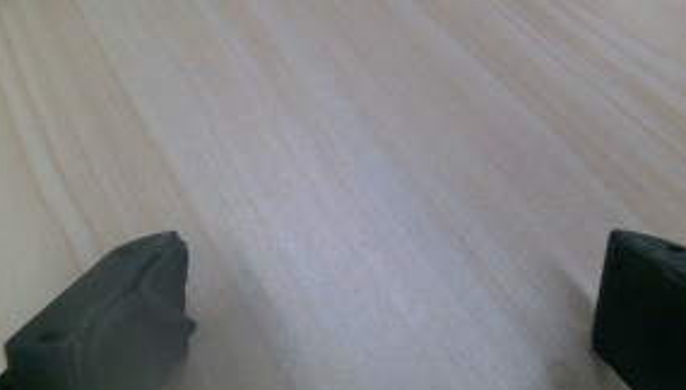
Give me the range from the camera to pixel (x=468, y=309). About 10.3 centimetres.
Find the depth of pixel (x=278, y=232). About 11.3 centimetres from the camera.
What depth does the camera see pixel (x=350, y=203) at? Close to 11.7 centimetres.
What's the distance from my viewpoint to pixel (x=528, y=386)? Maybe 9.5 centimetres.
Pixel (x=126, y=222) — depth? The camera is 11.5 centimetres from pixel (x=126, y=222).
